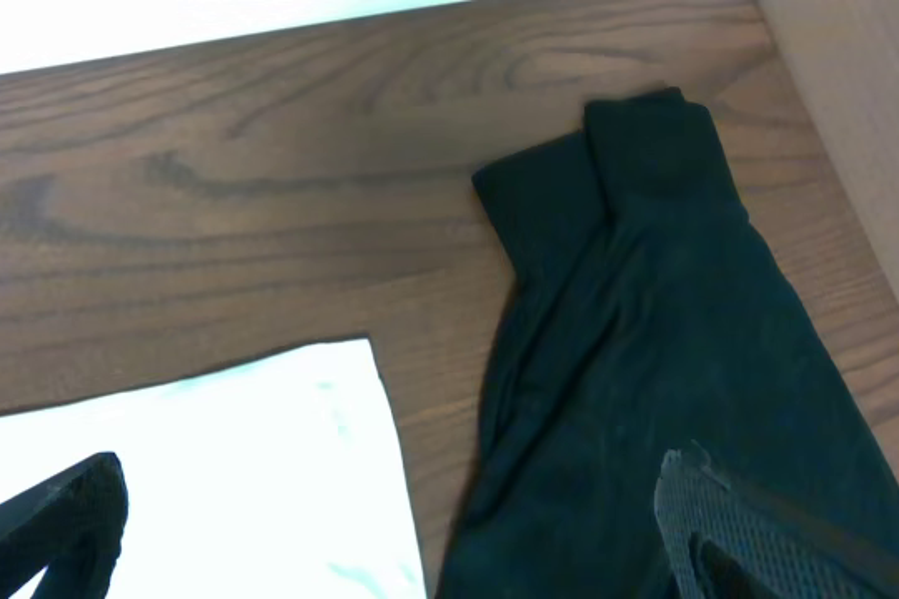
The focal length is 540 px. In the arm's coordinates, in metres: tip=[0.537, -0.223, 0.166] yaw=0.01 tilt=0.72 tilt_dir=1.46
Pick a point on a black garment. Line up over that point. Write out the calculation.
Black garment: pixel (658, 335)
Going straight down, the gripper lands at: (352, 469)
Offset right in the image: about 0.162 m
Offset up in the image: about 0.068 m
Image right, in the arm's axes = (cos(yaw), sin(yaw)) = (cos(0.01), sin(0.01)) = (1.000, 0.010)
Image up, in the arm's axes = (-sin(yaw), cos(yaw)) = (-0.010, 1.000)
Move = offset right * image right + offset up * image up = 0.162 * (1.000, 0.010) + 0.068 * (-0.010, 1.000) = (0.161, 0.070) m
Goal = tip + move = (0.537, -0.223) + (0.161, 0.070) = (0.698, -0.153) m
Distance to move = sqrt(0.161^2 + 0.070^2) = 0.176 m
Lined up to begin with (within 0.02 m)? 0.176 >= 0.02, so no
